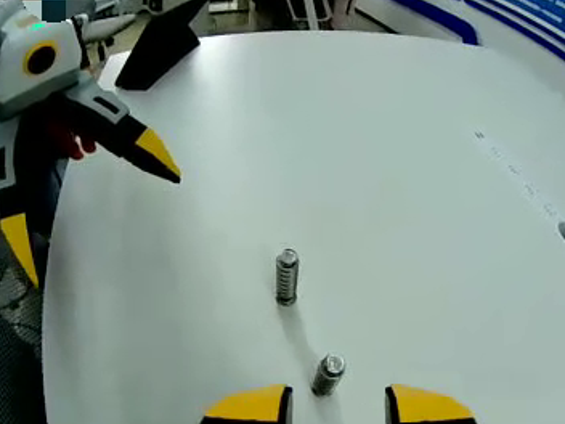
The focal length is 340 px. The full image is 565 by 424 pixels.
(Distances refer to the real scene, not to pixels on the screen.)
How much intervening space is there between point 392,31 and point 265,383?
3677 mm

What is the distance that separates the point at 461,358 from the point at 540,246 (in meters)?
0.196

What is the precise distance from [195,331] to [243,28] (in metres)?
3.169

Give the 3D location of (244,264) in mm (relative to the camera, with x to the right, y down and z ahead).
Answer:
(-33, 45, 290)

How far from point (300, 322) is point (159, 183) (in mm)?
213

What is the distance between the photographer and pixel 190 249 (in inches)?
11.77

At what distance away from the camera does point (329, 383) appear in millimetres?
190

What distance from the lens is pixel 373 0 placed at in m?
3.209

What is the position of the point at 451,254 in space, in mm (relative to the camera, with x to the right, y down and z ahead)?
(166, 42, 303)

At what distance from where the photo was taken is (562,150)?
47.8 cm

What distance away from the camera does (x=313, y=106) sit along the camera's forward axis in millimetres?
476

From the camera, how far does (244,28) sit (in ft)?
9.301

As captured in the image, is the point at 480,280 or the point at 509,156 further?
the point at 509,156

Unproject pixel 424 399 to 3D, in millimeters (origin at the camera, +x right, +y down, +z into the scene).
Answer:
(40, 56, 83)

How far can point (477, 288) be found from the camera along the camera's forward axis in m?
0.276

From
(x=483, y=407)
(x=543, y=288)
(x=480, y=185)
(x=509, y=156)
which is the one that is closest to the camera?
(x=483, y=407)

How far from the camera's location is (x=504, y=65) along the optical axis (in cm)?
78.4

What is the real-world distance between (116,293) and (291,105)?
0.344m

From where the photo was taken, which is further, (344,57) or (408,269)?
(344,57)

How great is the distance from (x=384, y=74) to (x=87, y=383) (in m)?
0.641

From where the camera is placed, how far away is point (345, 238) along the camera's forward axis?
1.029ft

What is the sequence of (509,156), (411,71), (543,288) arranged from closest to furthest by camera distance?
(543,288)
(509,156)
(411,71)

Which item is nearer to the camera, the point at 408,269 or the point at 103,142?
the point at 103,142
